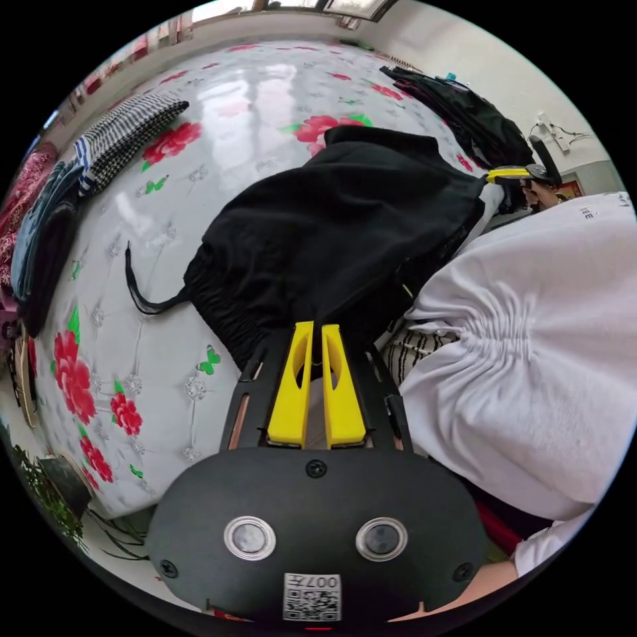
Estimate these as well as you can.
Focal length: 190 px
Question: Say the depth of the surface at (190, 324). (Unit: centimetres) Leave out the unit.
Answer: 21.2

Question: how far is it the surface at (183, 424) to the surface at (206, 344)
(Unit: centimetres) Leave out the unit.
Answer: 12.7

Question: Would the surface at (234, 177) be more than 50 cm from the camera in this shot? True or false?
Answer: False

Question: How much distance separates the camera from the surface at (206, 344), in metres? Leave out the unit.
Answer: 0.216

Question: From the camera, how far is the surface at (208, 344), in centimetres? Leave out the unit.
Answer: 21.6

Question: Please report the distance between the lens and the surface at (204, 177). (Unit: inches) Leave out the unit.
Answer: 8.4

